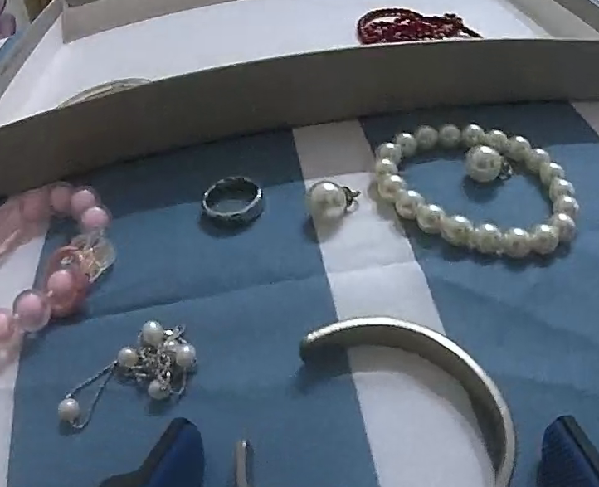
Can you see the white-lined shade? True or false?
False.

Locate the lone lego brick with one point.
I can't see the lone lego brick here.

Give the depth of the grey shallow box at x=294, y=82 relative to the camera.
Estimated at 193 millimeters.

